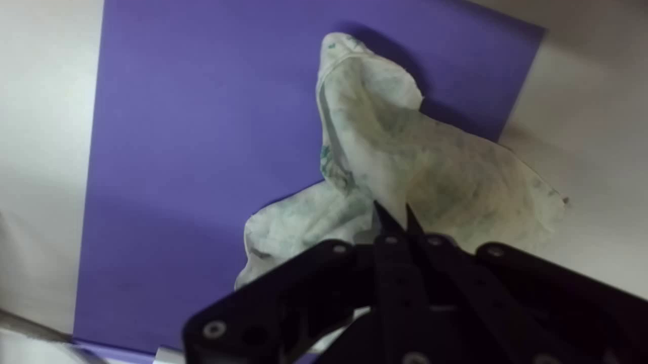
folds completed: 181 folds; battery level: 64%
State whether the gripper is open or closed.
The gripper looks closed, or nearly so.
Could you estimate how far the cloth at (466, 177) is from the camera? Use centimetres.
20.5 cm
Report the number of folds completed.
181 folds
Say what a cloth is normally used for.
It is normally used for wiping or cleaning things.
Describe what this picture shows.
A black gripper reaches over a crumpled, stained whitish cloth that lies partly on a flat purple sheet on a pale surface.
